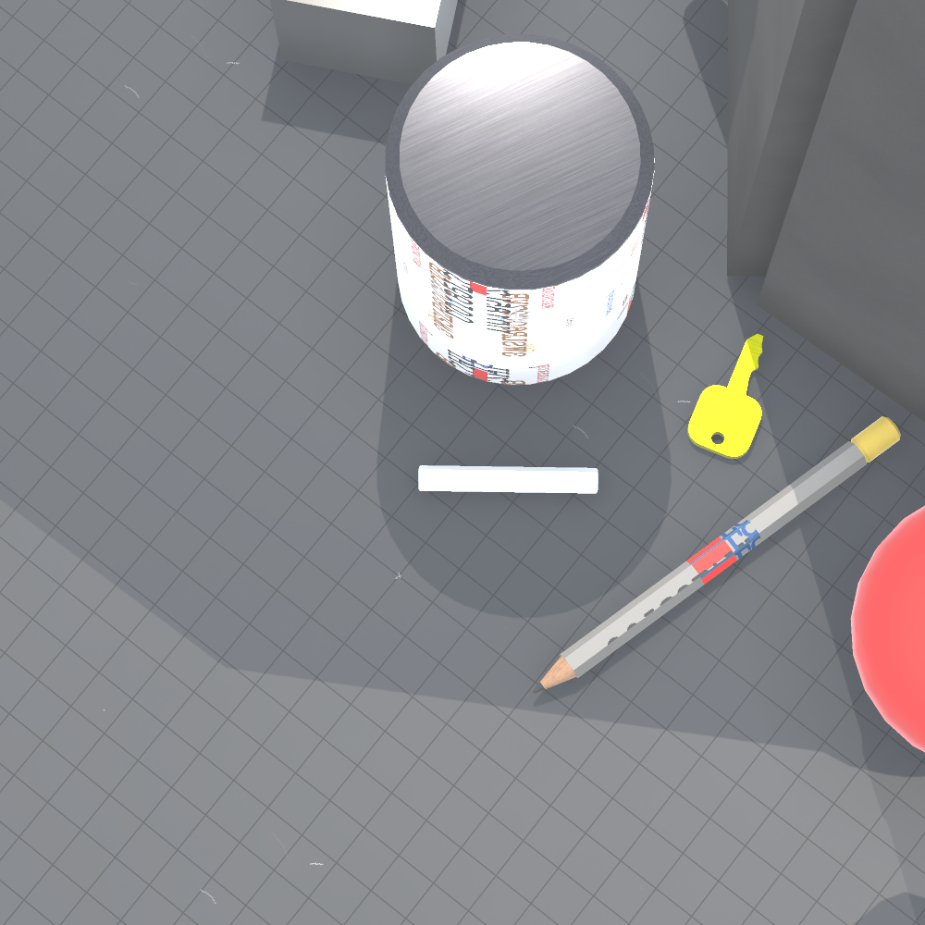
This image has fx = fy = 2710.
The pencil at 721,552 and the key at 729,409 are 1.8 in apart.
The distance between the lens and the pencil at 721,552 is 32.1 in.
The scene depth at the key at 729,409 is 32.7 in.
From the can at 518,206 to point 281,450 it is 5.4 in.
Of the can at 518,206 and point 312,249, nearest the camera position is the can at 518,206.
From where the picture was taken, point 861,211 is about 28.2 in away.
The distance between the lens and point 691,583 is 32.0 in.
